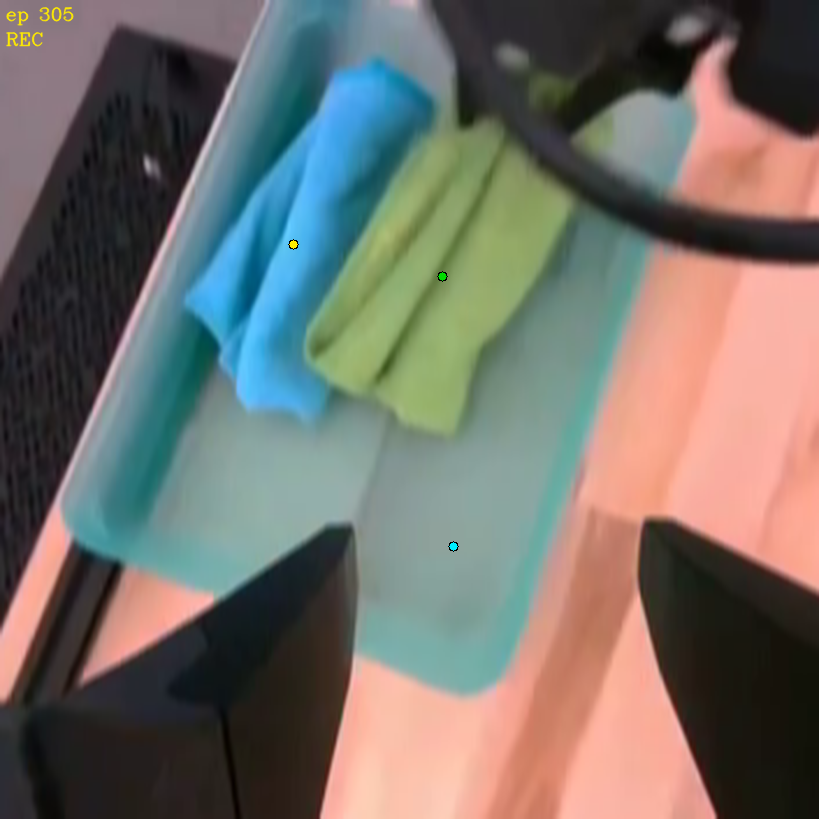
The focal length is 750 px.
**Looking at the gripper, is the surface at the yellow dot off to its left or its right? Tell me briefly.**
Left.

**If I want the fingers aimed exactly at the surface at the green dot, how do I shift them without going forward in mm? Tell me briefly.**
Approximately 4 mm left and 6 mm up.

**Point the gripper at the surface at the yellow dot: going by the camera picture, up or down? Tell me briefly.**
Direction: up.

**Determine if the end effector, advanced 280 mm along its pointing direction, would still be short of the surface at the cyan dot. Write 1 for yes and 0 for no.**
0

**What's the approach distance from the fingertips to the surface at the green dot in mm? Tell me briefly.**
Estimated 221 mm.

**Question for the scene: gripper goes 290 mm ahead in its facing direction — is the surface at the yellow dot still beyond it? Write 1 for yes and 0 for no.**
0

